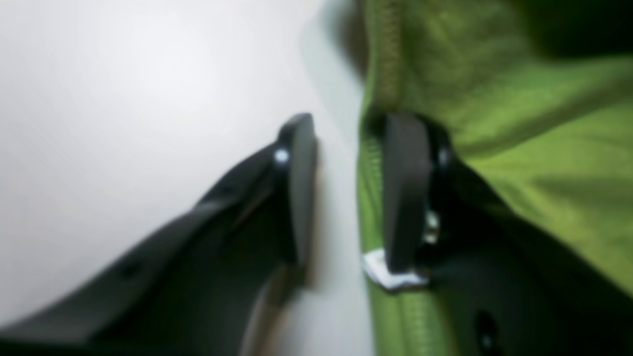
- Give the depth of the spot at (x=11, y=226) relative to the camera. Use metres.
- 0.113m
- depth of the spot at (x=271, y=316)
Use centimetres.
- 11.8cm
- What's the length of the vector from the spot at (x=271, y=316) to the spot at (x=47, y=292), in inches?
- 2.5in
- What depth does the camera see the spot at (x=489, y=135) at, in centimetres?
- 11.1cm
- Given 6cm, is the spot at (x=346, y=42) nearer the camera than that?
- No
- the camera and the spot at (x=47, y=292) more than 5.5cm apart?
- Yes
